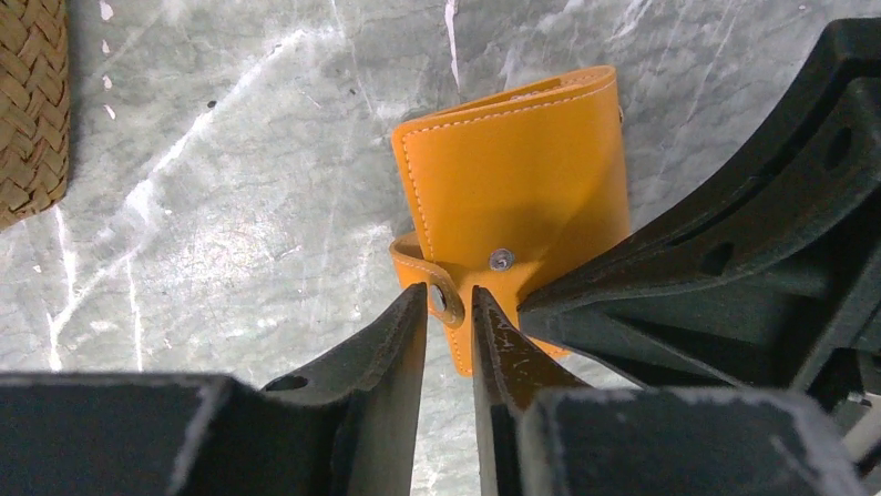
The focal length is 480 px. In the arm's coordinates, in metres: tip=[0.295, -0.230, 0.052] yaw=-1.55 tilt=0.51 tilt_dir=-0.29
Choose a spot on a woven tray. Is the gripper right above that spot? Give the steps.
Woven tray: pixel (33, 41)
Where the gripper would land: (445, 279)
Error right in the picture ≈ -0.105 m
Error up in the picture ≈ 0.072 m
Picture right, in the arm's axes = (cos(yaw), sin(yaw)) = (cos(-1.55), sin(-1.55)) = (0.021, -1.000)
Picture up, in the arm's axes = (-sin(yaw), cos(yaw)) = (1.000, 0.021)
Move = error right × picture right + error up × picture up = -0.105 × (0.021, -1.000) + 0.072 × (1.000, 0.021) = (0.070, 0.107) m
Target = tip + move = (0.295, -0.230) + (0.070, 0.107) = (0.365, -0.123) m
Length of the move = √(0.070² + 0.107²) = 0.128 m
Lined up (within 0.02 m)? 0.128 ≥ 0.02, so no
